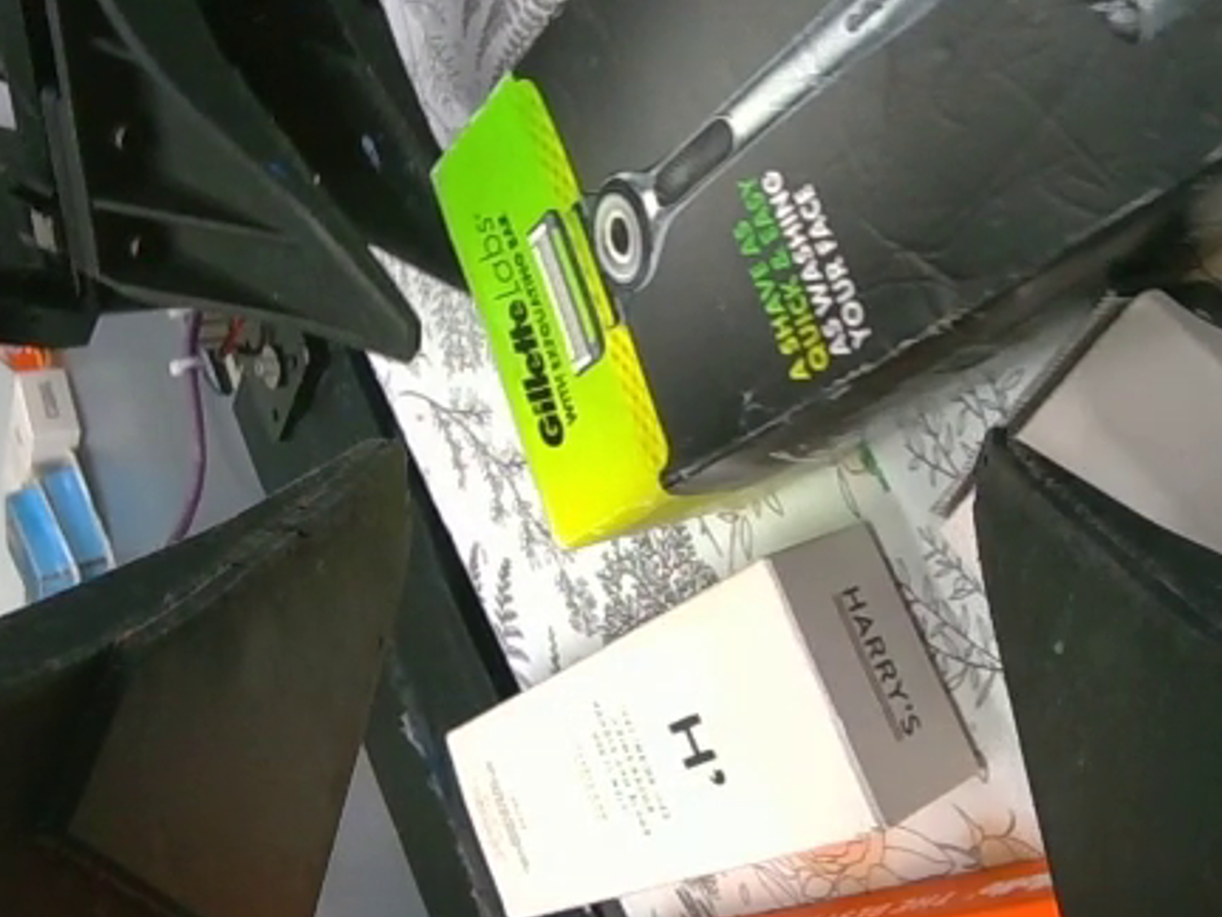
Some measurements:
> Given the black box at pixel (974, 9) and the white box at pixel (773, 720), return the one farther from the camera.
The white box
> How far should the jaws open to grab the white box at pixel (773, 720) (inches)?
Approximately 2.1 inches
